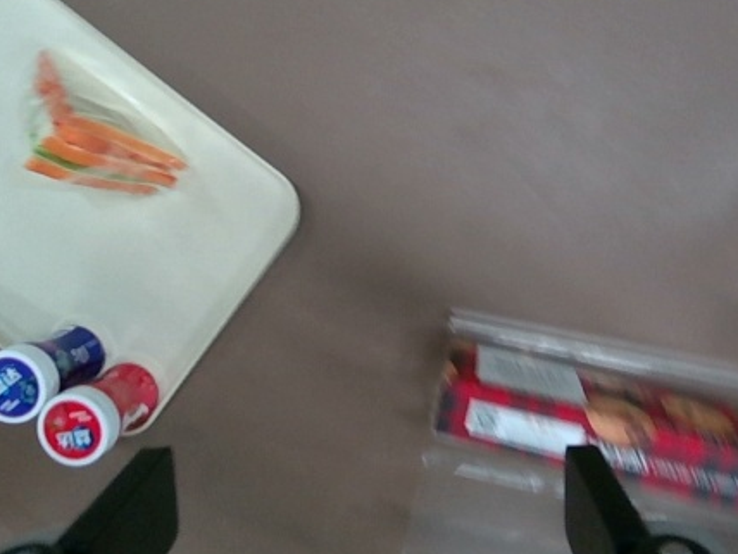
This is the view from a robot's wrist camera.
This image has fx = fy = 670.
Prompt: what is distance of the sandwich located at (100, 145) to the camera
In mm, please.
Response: 488 millimetres

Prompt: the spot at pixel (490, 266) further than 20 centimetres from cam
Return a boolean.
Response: true

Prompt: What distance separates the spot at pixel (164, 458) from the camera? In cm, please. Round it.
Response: 14 centimetres

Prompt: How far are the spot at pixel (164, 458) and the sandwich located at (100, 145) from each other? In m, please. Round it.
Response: 0.40 metres

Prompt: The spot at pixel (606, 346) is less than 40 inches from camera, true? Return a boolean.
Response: true

